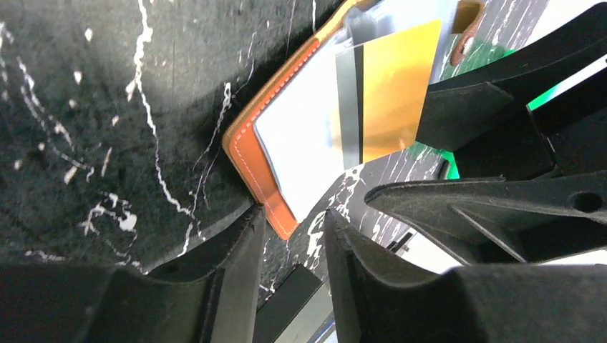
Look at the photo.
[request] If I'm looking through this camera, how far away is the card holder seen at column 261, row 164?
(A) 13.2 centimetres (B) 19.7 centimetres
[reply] (A)
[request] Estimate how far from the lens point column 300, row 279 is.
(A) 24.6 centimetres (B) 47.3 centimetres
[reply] (A)
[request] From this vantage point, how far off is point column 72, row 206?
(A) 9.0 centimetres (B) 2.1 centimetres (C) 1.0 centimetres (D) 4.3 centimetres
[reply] (A)
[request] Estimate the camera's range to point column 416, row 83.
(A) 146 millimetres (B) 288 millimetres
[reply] (A)
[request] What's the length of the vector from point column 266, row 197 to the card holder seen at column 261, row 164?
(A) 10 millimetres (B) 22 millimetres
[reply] (B)
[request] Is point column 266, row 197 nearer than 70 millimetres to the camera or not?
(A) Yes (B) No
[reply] (B)
